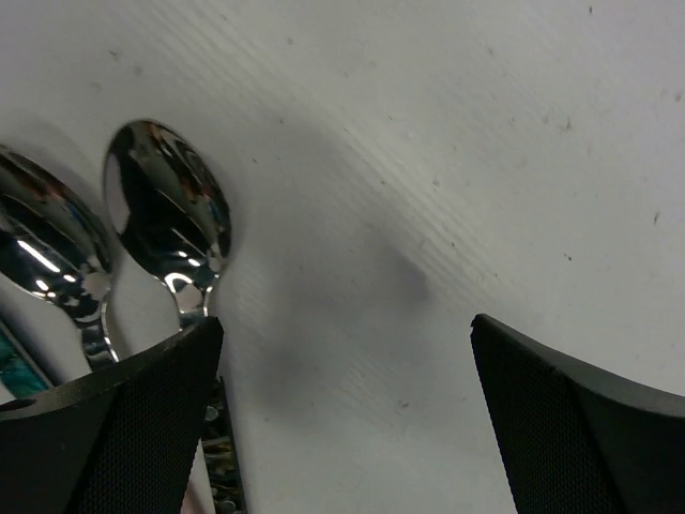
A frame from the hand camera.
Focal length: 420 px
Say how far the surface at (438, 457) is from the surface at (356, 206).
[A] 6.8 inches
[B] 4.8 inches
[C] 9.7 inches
[B]
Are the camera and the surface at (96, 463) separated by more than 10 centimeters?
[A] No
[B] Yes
[A]
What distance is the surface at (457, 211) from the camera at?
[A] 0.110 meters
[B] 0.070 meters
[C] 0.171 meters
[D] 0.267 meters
[C]
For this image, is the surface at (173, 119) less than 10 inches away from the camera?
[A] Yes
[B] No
[A]
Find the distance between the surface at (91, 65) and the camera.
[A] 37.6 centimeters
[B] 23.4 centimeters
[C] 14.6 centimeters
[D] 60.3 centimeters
[C]
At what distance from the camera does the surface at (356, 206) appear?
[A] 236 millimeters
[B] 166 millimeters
[B]
